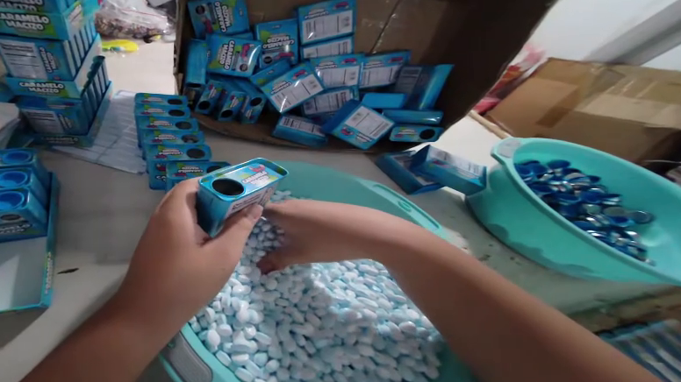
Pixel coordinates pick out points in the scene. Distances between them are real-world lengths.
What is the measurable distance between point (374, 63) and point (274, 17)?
0.722ft

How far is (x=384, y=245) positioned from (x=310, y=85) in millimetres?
404

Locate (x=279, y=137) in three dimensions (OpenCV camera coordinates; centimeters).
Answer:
(-10.0, -12.6, 50.3)

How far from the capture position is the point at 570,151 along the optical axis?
0.701 meters

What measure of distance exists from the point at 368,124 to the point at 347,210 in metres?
0.338

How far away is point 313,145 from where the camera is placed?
522 mm

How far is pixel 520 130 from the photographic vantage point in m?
1.584

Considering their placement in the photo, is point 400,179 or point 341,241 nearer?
point 341,241

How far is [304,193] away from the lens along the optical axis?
0.400m

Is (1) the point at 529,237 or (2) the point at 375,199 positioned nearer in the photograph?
(2) the point at 375,199

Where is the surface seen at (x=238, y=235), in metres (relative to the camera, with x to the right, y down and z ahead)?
(-0.067, 0.043, 0.192)

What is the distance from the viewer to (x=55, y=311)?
0.205 metres

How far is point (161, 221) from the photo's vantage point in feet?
0.528

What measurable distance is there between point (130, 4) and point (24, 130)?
546 mm

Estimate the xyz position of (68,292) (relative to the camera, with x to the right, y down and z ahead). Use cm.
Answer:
(-27.0, 15.1, 22.0)

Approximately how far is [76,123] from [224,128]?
0.793ft

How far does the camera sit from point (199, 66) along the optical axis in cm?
37.2

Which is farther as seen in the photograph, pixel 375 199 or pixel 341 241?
pixel 375 199

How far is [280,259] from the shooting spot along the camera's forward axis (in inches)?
10.66

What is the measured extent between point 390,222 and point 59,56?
0.419 meters

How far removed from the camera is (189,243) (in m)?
0.160
